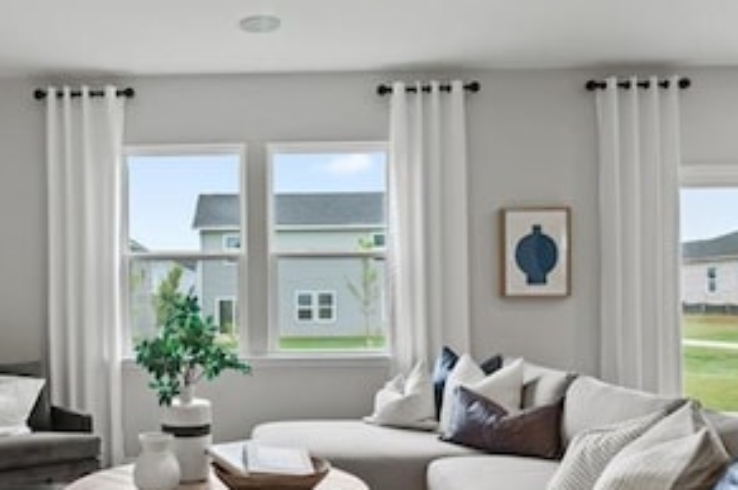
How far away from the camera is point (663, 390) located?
16.5 feet

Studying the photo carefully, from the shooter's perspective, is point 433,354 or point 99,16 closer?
point 99,16

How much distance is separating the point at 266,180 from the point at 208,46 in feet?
3.20

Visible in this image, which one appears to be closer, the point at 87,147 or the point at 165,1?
the point at 165,1

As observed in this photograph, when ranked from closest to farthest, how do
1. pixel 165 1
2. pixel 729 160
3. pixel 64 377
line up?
pixel 165 1, pixel 64 377, pixel 729 160

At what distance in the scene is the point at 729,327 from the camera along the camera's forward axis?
5280mm

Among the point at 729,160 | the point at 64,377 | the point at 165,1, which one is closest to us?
the point at 165,1

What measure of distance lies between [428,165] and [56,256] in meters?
2.47

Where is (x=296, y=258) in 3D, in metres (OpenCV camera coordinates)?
(-0.50, 0.10, 4.91)

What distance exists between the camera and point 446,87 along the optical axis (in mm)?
5007

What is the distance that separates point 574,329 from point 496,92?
5.36ft

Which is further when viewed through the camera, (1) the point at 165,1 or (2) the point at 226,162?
(2) the point at 226,162

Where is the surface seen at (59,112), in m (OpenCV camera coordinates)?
(-2.02, -0.87, 4.59)

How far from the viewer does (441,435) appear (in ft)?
12.8

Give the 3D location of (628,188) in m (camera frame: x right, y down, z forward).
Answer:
(1.59, -0.34, 5.11)

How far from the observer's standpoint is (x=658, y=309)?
16.7 ft

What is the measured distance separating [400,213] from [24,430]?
2662 millimetres

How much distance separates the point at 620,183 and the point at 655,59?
30.6 inches

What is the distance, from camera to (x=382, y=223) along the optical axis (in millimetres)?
5007

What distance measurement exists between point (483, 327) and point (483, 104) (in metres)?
1.45

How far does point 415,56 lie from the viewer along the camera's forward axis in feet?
15.5

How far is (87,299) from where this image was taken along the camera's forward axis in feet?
14.8

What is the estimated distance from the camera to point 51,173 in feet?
14.9
